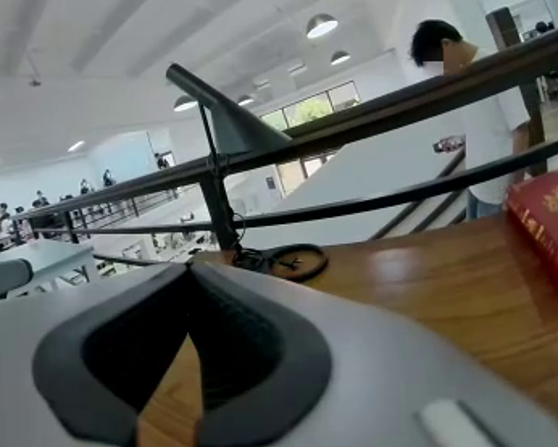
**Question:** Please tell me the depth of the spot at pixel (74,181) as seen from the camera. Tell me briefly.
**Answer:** Its depth is about 4.70m.

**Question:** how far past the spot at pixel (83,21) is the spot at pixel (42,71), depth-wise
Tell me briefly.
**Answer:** The spot at pixel (42,71) sits 0.50m further back.

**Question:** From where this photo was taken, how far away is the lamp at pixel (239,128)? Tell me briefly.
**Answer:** Its depth is about 0.49m.

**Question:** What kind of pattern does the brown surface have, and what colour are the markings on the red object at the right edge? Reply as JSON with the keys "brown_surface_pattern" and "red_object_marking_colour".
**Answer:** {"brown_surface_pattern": "wood grain", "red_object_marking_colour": "gold"}

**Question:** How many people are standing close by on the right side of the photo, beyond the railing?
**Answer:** Just one person.

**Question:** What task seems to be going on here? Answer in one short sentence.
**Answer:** A gripper is being held over a wooden surface by a railing, but the exact task isn't clear.

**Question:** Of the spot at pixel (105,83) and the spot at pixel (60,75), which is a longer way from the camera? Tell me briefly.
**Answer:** The spot at pixel (105,83).

